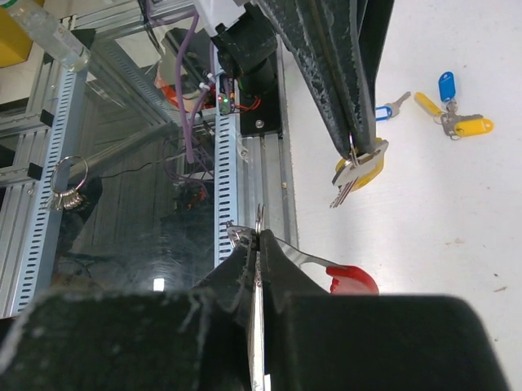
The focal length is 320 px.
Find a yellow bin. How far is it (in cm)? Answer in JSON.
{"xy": [15, 42], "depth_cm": 198.2}
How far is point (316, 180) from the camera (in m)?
0.471
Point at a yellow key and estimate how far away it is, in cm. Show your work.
Location: (425, 102)
Endpoints: (415, 94), (439, 115)
Size in the image = √((439 - 415)² + (115 - 94)²) = 32 px
Real size ≈ 4.7 cm
Depth = focal length · real size / size in the image = 320 · 4.7 / 32 = 47.0 cm
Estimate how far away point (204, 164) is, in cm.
54.2
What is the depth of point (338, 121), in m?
0.104
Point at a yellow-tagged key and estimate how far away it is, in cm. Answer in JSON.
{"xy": [475, 126], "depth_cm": 43.1}
